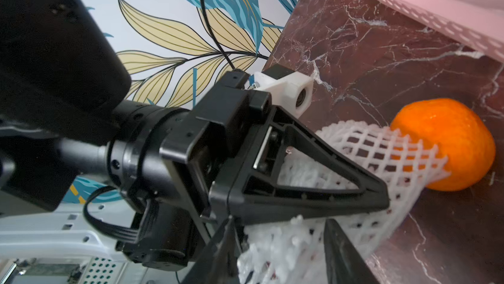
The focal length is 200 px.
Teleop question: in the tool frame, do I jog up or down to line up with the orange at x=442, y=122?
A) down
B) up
B
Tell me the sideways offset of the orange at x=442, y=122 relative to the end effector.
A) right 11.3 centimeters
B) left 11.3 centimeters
A
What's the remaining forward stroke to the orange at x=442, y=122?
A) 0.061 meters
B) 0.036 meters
A
